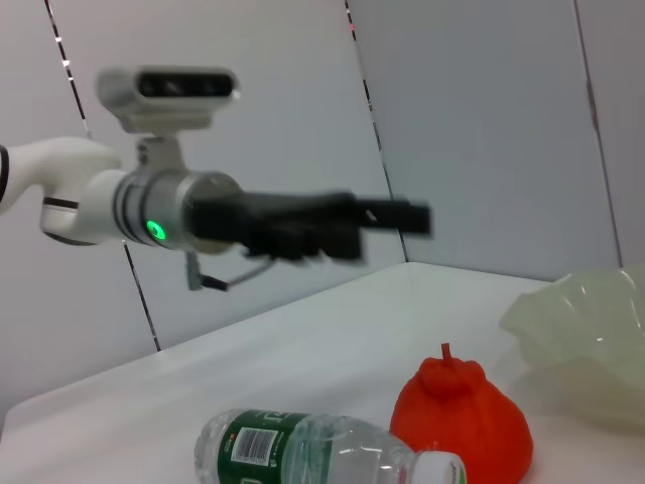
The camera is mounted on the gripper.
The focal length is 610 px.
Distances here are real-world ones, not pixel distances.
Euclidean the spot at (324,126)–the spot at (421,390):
58.8 centimetres
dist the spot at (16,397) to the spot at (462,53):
68.6 centimetres
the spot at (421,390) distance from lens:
37.7 centimetres
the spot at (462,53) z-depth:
71.1 centimetres
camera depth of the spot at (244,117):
85.4 centimetres
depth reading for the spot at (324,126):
89.9 centimetres
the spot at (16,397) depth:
77.0 centimetres
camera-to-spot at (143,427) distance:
58.9 centimetres
